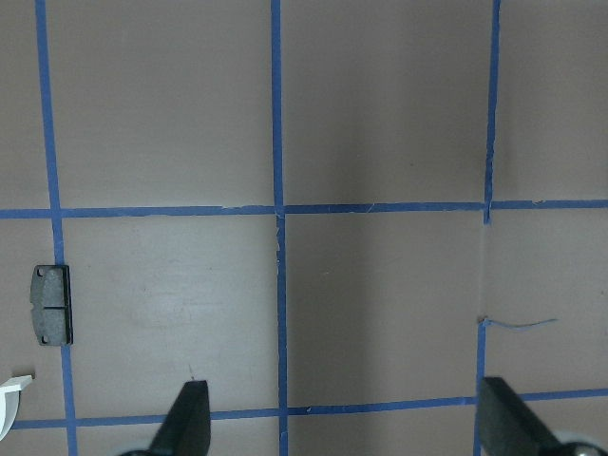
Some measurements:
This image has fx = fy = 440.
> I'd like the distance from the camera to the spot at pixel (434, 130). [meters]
Approx. 0.497 meters.
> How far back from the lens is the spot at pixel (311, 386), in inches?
Approx. 20.4 inches.
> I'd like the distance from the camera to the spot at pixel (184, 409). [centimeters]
Approx. 12.4 centimeters.
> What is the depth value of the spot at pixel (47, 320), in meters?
Approx. 0.477 meters.
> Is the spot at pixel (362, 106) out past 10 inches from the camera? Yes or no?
Yes.
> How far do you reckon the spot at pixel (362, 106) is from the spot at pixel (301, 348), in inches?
Approx. 11.1 inches.
